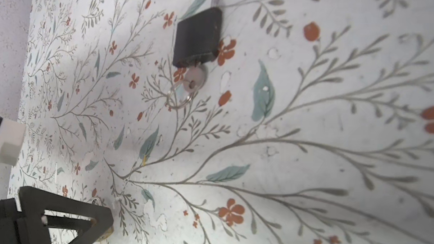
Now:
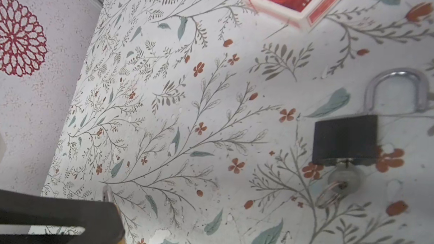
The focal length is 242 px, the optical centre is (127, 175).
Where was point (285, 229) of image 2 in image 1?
[159, 133]
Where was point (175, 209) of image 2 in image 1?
[96, 132]
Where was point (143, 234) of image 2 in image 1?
[78, 159]
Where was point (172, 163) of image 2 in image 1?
[95, 88]
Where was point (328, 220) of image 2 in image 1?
[184, 119]
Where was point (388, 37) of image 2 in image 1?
out of view
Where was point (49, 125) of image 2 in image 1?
[13, 67]
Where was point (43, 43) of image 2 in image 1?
out of view
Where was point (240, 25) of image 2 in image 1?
out of view
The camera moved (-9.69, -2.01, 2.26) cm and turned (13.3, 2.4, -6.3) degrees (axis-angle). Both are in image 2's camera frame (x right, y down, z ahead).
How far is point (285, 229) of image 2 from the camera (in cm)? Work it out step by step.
In image 1: (159, 133)
Lens distortion: small
Corrected for the turn = (159, 133) rotated by (-13.3, -2.4, 6.3) degrees = (150, 193)
Disparity in x = 150 - 285 = -135 px
Pixels from centre = 150 - 127 = 23 px
Depth = (focal length * move right - pixels from centre * move ahead) / disparity = (242 * (-9.69) - 23 * 2.26) / (-135) = (-2344.98 - 51.98) / (-135) = -2396.96 / (-135) = 17.8 cm
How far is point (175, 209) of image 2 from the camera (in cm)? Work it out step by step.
In image 1: (96, 132)
Lens distortion: small
Corrected for the turn = (96, 132) rotated by (-13.3, -2.4, 6.3) degrees = (88, 185)
Disparity in x = 88 - 175 = -87 px
Pixels from centre = 88 - 127 = -39 px
Depth = (focal length * move right - pixels from centre * move ahead) / disparity = (242 * (-9.69) - (-39) * 2.26) / (-87) = (-2344.98 - (-88.14)) / (-87) = -2256.84 / (-87) = 25.9 cm
